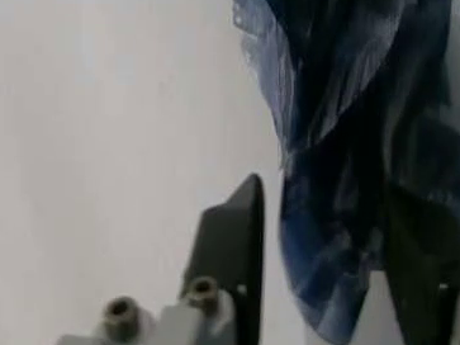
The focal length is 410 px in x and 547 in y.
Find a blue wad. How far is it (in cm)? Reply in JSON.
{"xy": [341, 6], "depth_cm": 10.3}
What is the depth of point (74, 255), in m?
0.305
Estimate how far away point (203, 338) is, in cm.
8.2
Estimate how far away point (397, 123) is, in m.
0.117
